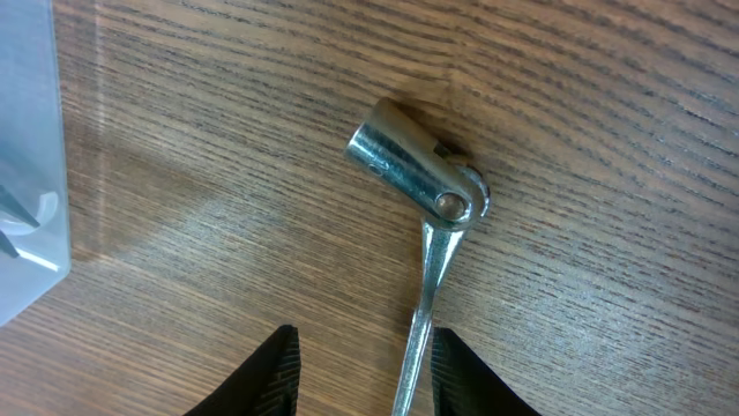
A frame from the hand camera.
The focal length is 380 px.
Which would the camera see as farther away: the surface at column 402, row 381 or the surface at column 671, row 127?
surface at column 402, row 381
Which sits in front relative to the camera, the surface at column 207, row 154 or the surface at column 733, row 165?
surface at column 733, row 165
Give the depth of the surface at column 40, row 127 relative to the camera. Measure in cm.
11.8
